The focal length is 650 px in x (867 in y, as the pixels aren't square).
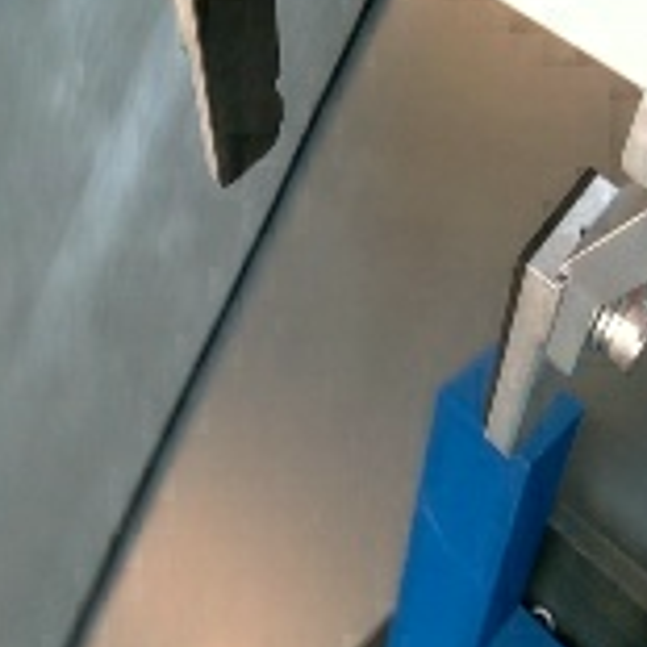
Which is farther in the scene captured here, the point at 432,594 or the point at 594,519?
the point at 594,519

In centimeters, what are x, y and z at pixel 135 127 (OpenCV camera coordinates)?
(-9.2, -7.2, 32.9)

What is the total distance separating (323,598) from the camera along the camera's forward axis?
284 millimetres

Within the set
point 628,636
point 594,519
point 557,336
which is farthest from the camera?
point 594,519

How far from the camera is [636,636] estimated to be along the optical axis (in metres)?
0.215

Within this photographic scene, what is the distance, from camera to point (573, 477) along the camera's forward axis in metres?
0.244

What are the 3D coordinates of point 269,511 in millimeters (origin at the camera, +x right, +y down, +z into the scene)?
(-26, 68, 308)

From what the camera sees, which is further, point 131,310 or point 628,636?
point 131,310

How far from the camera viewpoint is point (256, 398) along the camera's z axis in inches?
12.83

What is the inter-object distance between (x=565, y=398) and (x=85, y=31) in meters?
0.260

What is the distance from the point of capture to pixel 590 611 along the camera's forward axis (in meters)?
0.223

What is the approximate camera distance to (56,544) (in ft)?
1.110

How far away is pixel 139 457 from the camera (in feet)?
1.118

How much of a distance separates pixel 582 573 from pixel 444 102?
17.1cm

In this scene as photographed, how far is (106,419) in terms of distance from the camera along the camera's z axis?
1.107 feet

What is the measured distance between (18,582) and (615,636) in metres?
0.290

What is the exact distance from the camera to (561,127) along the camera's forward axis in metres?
0.279

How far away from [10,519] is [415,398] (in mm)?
216

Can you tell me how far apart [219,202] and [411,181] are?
0.321 ft

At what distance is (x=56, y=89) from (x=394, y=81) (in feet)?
0.538

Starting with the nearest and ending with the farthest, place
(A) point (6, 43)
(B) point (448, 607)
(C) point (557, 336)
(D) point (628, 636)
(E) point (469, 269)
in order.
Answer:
(C) point (557, 336) < (B) point (448, 607) < (D) point (628, 636) < (E) point (469, 269) < (A) point (6, 43)

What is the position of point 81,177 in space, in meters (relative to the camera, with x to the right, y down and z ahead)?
(-0.119, -0.054, 0.327)

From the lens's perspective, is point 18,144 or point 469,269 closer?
point 469,269
